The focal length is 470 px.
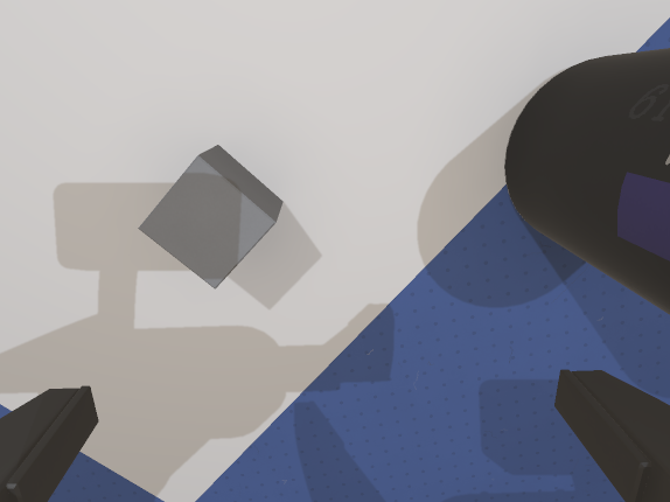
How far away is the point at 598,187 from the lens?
0.128 meters

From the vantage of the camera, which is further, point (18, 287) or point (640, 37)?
point (18, 287)

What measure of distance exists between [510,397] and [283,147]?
0.538 ft

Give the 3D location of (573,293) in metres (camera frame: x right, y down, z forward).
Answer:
(0.109, 0.019, 0.216)

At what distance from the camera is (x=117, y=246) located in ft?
0.662

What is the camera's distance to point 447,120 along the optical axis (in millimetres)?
189

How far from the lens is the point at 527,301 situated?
0.217 metres

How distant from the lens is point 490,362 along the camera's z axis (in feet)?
0.745

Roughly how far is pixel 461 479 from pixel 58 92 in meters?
0.264

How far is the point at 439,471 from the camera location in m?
0.248

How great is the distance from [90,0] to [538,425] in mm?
275

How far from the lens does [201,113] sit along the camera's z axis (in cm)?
18.5

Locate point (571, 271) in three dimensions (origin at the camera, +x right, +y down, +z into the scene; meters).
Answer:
(0.106, 0.009, 0.213)

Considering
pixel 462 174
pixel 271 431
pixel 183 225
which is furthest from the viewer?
pixel 271 431

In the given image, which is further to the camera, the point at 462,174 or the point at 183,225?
the point at 462,174

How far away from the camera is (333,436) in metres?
0.238

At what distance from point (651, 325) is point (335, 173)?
0.165m
